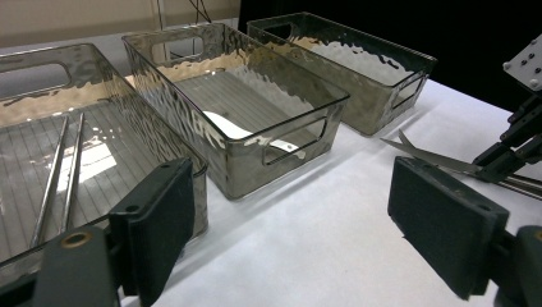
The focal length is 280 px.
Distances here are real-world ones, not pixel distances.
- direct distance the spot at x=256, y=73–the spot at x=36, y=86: 30.0 centimeters
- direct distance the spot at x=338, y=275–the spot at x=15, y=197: 28.8 centimeters
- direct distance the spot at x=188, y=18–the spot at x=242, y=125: 134.3 centimeters
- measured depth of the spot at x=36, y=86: 37.3 centimeters
